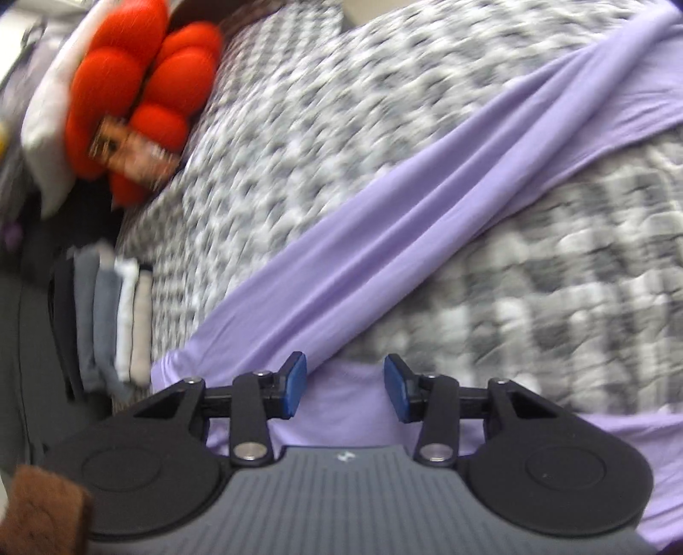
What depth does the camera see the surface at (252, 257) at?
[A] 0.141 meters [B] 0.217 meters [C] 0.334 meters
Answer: [B] 0.217 meters
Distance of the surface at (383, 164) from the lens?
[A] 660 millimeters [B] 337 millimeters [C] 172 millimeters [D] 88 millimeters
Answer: [C] 172 millimeters
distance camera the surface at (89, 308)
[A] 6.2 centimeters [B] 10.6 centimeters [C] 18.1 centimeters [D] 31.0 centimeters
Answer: [D] 31.0 centimeters
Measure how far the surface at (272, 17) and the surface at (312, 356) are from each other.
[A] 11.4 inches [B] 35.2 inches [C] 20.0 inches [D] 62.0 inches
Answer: [C] 20.0 inches
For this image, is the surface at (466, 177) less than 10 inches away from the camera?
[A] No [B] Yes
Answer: [B] Yes
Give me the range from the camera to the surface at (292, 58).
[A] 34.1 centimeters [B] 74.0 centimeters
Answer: [A] 34.1 centimeters
